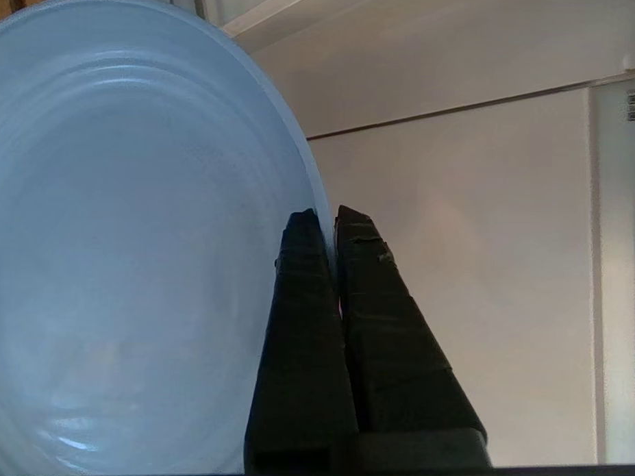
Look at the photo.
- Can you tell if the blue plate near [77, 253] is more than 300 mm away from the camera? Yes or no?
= no
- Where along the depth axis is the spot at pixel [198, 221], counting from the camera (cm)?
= 17.2
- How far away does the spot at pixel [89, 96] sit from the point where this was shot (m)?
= 0.181
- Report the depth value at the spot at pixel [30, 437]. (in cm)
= 18.2
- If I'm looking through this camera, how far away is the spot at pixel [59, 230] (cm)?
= 18.8
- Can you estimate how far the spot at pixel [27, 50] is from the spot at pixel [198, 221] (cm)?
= 10.0
